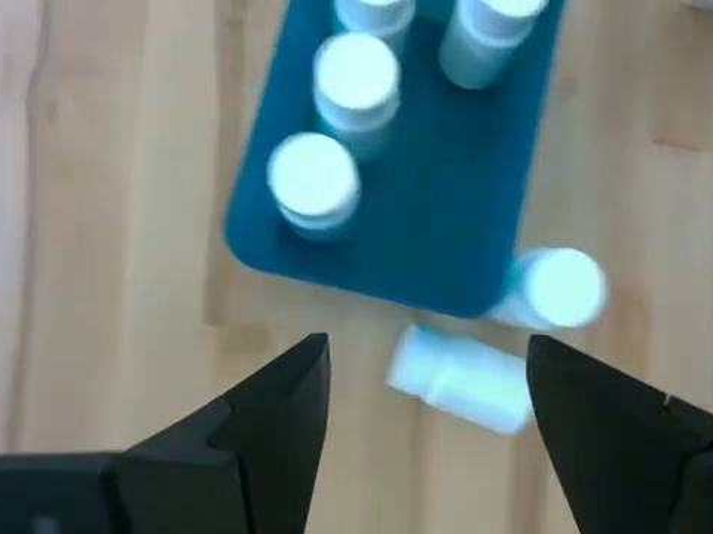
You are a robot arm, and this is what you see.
Using depth, how far is the surface at <596, 346> from the surface at <312, 511>?
=> roughly 187 mm
Quick one: depth of the surface at <37, 152>?
=> roughly 273 mm
Compute the depth of the surface at <25, 282> in camera coordinates.
=> roughly 265 mm
Which is more close to camera, the surface at <299, 171> or the surface at <596, 346>?
=> the surface at <299, 171>
please estimate depth for the surface at <9, 135>
=> roughly 273 mm
distance from camera to the surface at <369, 349>?
=> roughly 270 mm
Say the depth of the surface at <312, 511>.
=> roughly 260 mm
Please determine how far apart the surface at <9, 135> and the surface at <25, 282> are.
=> roughly 81 mm
